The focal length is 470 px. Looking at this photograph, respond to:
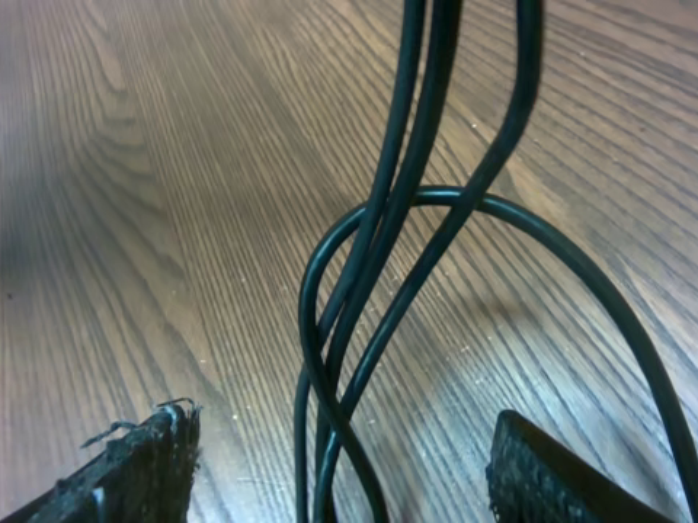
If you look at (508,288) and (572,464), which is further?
(508,288)

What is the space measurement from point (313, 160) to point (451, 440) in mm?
152

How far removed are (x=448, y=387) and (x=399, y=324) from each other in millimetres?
32

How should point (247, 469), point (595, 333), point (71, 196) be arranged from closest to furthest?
point (595, 333)
point (247, 469)
point (71, 196)

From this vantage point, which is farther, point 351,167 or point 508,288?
point 351,167

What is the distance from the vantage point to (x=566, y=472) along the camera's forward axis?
6.7cm

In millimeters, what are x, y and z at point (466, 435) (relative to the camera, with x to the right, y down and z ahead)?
(41, 61, 166)

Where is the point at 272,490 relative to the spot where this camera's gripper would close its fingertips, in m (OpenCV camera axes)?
(-0.029, 0.054, 0.087)

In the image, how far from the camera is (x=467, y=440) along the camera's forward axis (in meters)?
0.165

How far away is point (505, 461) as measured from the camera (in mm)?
87

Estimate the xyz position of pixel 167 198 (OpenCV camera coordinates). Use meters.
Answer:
(-0.106, -0.037, 0.275)

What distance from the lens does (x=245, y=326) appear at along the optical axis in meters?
0.219

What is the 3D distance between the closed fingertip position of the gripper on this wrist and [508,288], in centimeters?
10.9

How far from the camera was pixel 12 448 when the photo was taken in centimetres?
23.9

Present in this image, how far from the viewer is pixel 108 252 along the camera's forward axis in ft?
0.904

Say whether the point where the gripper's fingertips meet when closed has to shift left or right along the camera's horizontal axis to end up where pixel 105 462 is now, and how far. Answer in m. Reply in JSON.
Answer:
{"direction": "left", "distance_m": 0.036}

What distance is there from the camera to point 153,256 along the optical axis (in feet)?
0.853

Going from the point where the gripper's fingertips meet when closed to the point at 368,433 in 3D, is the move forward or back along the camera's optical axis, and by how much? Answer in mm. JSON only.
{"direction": "forward", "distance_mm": 82}

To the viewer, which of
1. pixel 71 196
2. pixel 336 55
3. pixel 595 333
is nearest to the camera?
pixel 595 333

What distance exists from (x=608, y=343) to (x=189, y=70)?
304mm

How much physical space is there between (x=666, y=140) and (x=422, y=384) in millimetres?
135

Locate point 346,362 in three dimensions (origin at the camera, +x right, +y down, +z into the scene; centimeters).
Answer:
(-0.1, 4.1, 19.2)

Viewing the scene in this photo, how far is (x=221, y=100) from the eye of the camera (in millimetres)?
297

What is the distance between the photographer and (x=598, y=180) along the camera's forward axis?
187 millimetres

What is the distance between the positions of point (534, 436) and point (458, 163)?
0.507ft

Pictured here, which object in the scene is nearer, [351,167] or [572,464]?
[572,464]

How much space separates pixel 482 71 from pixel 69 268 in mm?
258
